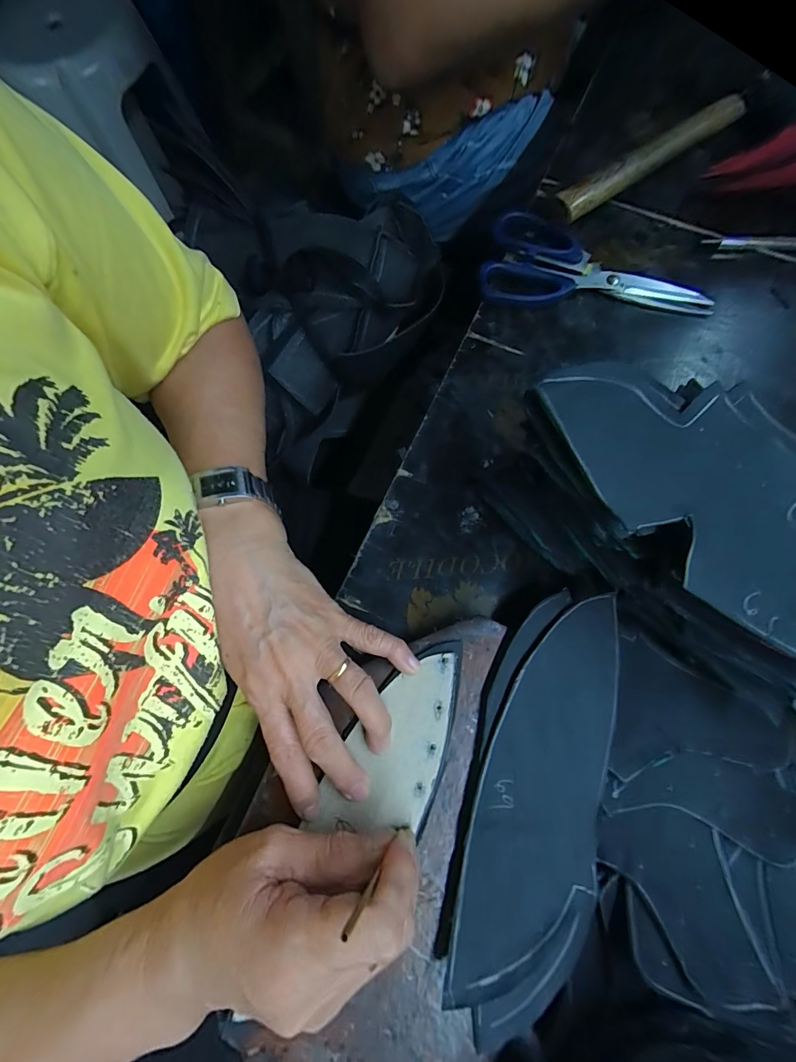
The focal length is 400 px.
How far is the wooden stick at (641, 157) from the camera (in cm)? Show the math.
Edges: (563, 209), (745, 103)
Actual size ≈ 17.3 cm
Size in pixels = sqrt((745 - 563)^2 + (209 - 103)^2) = 211 px
Distance = focal length * actual size / size in pixels = 400 * 17.3 / 211 = 32.8 cm
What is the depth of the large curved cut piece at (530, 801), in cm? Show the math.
Edges: (572, 604), (506, 991)
Actual size ≈ 22.2 cm
Size in pixels = sqrt((572 - 506)^2 + (991 - 604)^2) = 393 px
Distance = focal length * actual size / size in pixels = 400 * 22.2 / 393 = 22.6 cm
